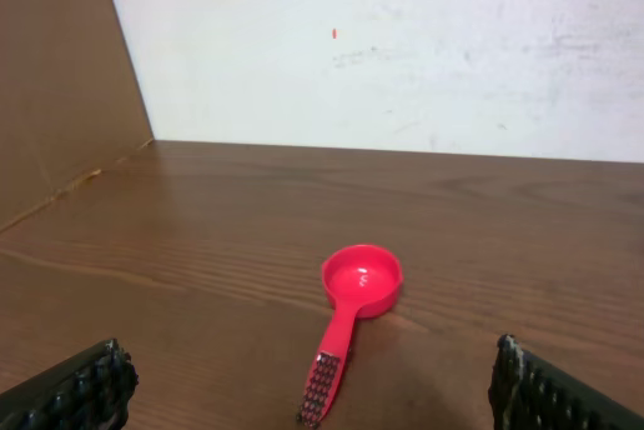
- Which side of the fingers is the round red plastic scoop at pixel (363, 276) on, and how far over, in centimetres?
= 4.2 right
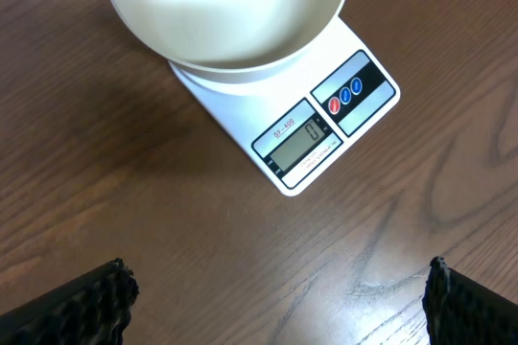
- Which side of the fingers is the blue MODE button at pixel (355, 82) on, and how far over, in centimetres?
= 6.9 right
